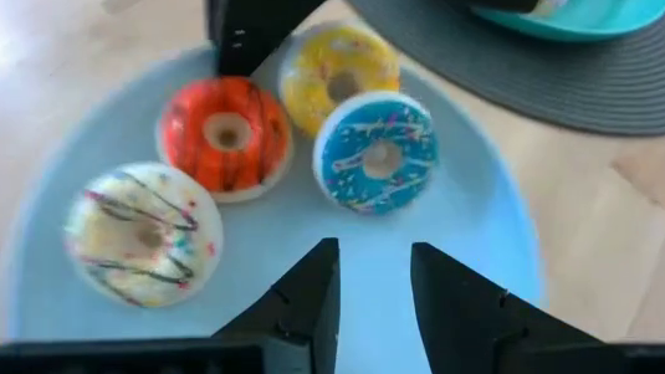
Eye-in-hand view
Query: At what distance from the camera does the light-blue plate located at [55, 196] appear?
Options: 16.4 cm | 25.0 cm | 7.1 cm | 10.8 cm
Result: 16.4 cm
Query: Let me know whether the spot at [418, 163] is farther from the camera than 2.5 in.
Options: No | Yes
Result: Yes
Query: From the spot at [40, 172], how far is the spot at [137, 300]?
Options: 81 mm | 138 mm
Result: 81 mm
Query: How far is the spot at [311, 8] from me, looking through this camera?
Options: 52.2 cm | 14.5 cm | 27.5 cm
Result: 14.5 cm
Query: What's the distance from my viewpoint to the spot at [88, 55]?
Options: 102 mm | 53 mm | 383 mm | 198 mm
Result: 198 mm
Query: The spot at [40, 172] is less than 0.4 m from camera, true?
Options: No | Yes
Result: Yes
